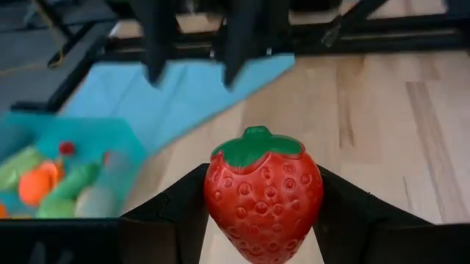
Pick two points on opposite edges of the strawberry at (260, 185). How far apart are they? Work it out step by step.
Real size: about 4.3 cm
Edge pixels: (230, 140), (300, 245)
Apparent size = sqrt((300 - 230)^2 + (245 - 140)^2) = 126 px
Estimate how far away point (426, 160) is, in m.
0.273
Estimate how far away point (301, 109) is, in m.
0.352
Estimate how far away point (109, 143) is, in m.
0.374
